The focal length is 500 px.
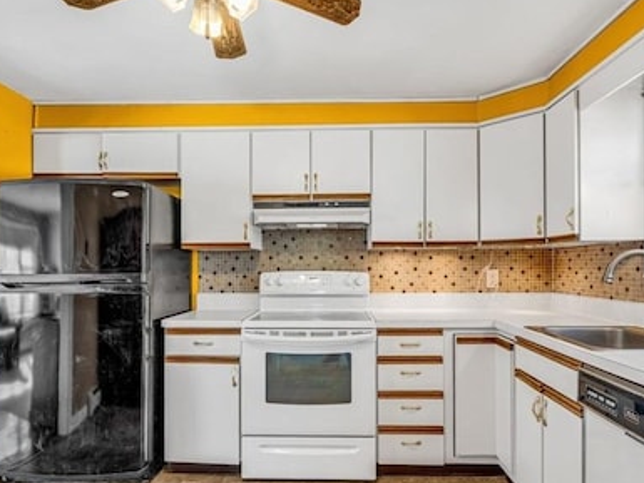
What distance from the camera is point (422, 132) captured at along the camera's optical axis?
3.24 meters

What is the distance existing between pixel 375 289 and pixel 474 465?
1235 millimetres

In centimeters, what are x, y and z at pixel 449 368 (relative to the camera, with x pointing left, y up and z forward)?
(-72, -72, 280)

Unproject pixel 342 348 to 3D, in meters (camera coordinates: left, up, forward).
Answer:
(-0.11, -0.60, 2.77)

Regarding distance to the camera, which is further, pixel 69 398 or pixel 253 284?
pixel 253 284

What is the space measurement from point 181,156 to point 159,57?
0.76 m

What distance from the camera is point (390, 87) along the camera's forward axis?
3.09 m

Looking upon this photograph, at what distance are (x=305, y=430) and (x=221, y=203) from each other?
1.51 metres

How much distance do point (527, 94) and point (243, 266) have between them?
2.11m

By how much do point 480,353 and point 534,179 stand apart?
1.06 m

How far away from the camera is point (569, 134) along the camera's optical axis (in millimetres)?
2618

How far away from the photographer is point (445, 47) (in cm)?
255

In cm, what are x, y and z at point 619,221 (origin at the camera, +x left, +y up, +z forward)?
(-148, 10, 249)

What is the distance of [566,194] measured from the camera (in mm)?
2643

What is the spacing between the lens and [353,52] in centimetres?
261

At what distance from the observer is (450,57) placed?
267 centimetres

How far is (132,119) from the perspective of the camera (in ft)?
11.0

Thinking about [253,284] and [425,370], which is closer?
[425,370]

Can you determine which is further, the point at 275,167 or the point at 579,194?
the point at 275,167

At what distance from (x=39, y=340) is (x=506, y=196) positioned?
2.79m

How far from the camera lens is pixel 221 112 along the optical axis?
3329 millimetres
